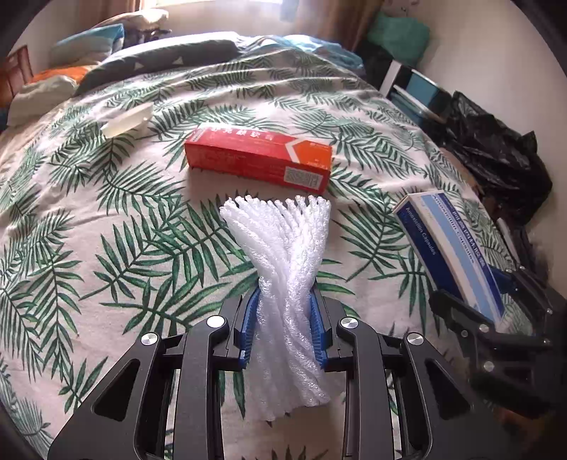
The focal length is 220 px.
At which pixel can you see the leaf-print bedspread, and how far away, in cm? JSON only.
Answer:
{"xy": [107, 247], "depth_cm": 13.6}

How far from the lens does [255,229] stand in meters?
0.115

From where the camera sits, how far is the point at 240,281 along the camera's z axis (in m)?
0.143

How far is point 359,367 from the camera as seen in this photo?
0.055 metres

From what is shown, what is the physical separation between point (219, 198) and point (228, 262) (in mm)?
62

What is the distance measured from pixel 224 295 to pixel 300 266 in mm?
59

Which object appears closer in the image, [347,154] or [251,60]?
[347,154]

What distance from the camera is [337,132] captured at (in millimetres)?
293

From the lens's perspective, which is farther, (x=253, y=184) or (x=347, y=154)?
(x=347, y=154)

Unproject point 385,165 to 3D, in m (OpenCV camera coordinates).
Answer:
(0.141, -0.089, 0.264)

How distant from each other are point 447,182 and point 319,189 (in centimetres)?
27.2

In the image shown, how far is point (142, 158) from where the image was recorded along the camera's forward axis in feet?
0.670

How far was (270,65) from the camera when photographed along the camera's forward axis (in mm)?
447

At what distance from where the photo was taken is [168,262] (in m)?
0.142

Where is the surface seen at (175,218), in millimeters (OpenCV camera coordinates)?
(-87, -11, 165)

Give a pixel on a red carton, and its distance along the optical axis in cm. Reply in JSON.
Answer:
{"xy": [258, 157], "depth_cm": 18.1}

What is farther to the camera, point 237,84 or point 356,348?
point 237,84

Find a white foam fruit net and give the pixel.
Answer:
[283,254]

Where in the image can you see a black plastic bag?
(495,159)

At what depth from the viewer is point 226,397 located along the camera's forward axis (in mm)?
96

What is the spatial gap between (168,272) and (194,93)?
1.169 ft
